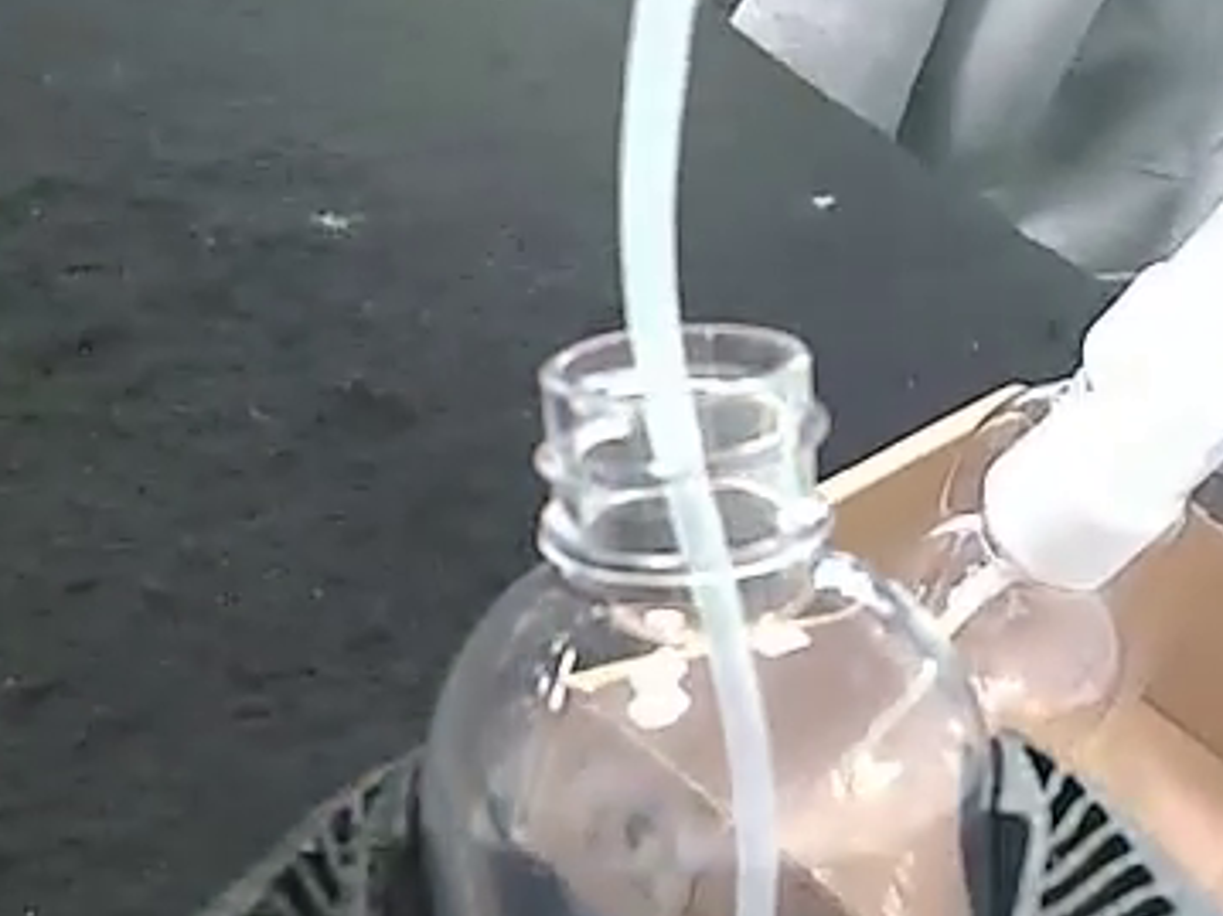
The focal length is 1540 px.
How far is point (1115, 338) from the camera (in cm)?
20.3
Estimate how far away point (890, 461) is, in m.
0.34
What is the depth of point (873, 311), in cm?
44.0
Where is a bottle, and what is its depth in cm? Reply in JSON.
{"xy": [570, 893], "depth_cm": 11.1}
